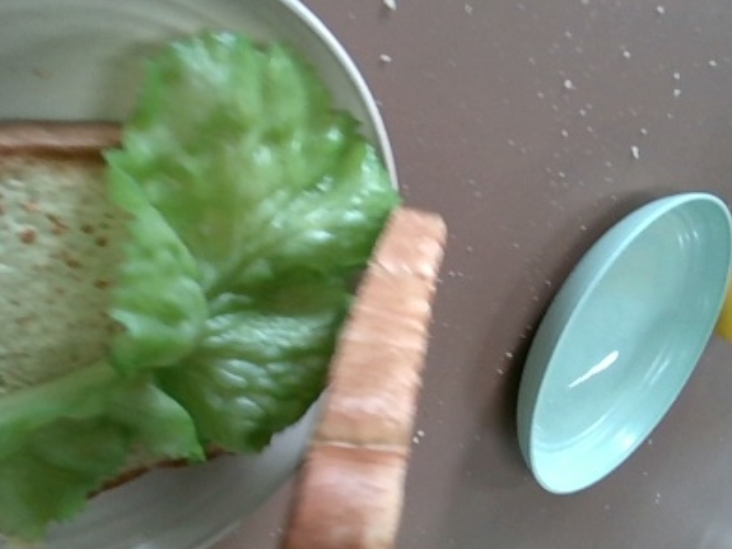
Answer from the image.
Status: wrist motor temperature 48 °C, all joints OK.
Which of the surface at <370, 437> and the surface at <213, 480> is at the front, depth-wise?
That would be the surface at <370, 437>.
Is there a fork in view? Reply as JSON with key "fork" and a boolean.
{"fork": false}
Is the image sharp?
No, the picture looks somewhat blurry.
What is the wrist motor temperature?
48 °C
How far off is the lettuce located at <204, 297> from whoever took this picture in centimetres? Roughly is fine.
I'd estimate 20cm.
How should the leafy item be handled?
Grip it gently, because the leaf is soft and tears easily.
